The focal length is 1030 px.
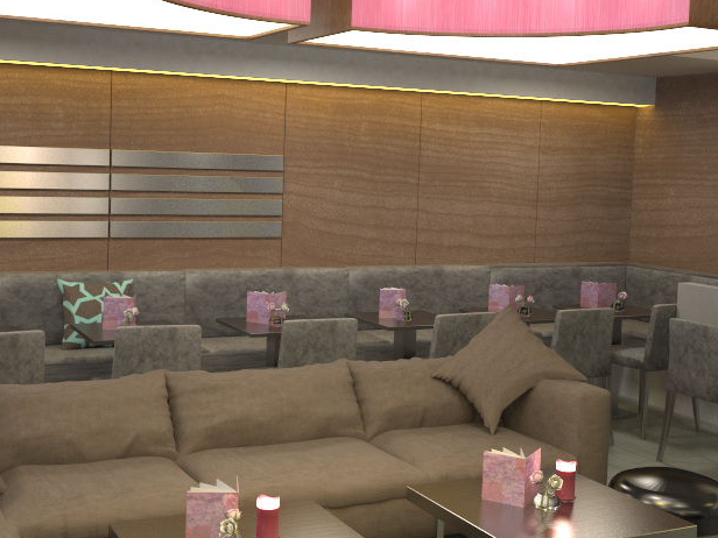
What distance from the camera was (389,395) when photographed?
4.27 metres

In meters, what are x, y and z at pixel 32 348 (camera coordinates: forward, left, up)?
(4.25, 1.36, -0.33)

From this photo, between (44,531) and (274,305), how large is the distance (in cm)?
224

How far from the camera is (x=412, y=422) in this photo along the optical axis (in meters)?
4.30

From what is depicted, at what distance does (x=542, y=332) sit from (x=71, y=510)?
13.1 ft

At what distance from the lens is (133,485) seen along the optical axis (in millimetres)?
3468

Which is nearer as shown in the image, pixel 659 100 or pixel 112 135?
pixel 112 135

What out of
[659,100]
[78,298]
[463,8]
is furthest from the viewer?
[659,100]

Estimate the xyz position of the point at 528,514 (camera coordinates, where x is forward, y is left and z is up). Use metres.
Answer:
(3.30, -0.53, -0.77)

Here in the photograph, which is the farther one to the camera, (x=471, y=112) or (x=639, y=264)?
(x=639, y=264)

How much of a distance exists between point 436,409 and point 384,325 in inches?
45.2

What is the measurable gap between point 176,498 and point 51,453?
1.76ft

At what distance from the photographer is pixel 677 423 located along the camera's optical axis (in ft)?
20.7

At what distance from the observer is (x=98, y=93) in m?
5.71

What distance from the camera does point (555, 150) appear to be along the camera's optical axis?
285 inches

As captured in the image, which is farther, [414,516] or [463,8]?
[414,516]

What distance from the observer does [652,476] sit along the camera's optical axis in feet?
11.9

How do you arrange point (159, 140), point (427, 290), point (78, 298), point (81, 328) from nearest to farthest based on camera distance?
point (81, 328), point (78, 298), point (159, 140), point (427, 290)

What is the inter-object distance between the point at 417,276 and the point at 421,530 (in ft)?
9.62

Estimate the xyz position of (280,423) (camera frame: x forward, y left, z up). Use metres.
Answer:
(4.01, 0.31, -0.60)

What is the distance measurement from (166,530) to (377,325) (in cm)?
260

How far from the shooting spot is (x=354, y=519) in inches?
145

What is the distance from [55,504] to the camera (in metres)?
3.26
